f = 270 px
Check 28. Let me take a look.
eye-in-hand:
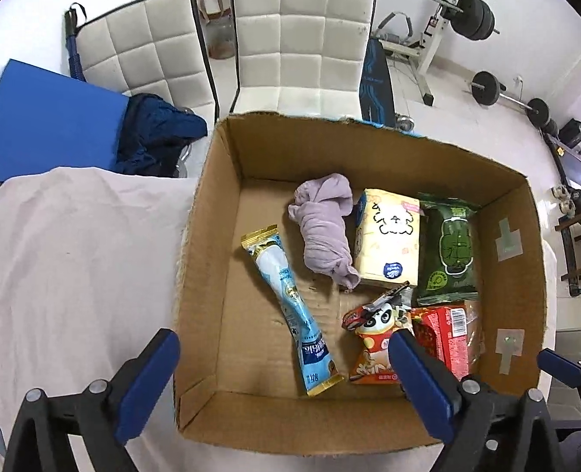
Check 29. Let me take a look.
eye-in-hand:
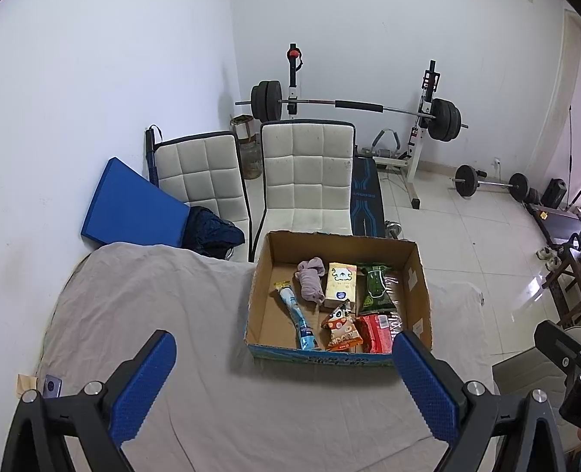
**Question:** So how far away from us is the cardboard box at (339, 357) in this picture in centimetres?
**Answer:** 41.1

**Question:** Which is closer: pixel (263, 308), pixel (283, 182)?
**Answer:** pixel (263, 308)

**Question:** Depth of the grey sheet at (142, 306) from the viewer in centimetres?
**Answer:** 54.5

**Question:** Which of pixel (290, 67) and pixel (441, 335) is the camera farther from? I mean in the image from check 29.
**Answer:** pixel (290, 67)

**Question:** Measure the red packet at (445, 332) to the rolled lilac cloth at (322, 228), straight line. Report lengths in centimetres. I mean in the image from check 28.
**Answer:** 17.1

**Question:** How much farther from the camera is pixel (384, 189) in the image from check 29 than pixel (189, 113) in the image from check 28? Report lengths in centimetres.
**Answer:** 132.3

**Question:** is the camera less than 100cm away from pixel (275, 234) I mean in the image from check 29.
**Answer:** Yes.

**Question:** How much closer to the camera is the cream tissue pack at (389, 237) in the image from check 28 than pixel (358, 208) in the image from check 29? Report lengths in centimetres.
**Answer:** 137.5

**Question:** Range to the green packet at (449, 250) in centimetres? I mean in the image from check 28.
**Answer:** 23.8

